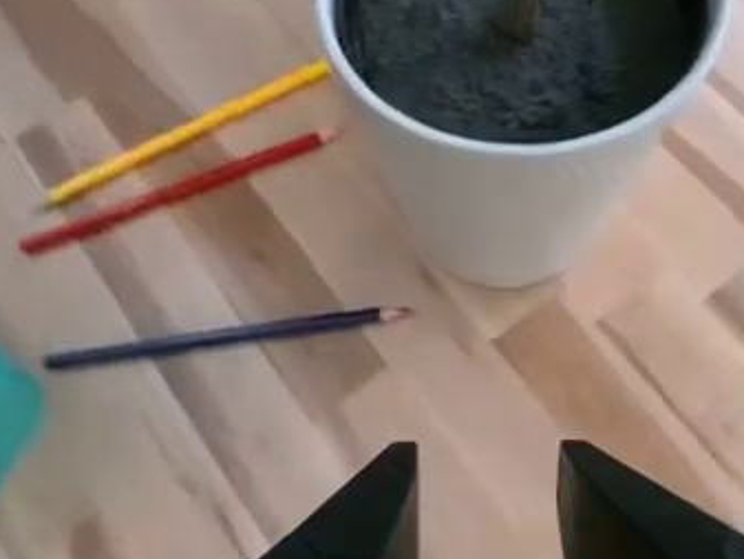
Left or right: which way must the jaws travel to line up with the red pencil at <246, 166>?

left

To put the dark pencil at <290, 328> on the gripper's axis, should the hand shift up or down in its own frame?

down

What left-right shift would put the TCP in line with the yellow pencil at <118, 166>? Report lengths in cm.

17.3 to the left

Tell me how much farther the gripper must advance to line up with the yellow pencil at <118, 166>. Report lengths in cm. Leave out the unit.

28.6

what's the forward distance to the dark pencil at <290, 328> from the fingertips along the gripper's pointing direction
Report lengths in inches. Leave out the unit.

8.8

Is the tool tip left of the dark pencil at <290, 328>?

Nope.

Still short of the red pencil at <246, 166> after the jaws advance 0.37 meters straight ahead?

Nope.

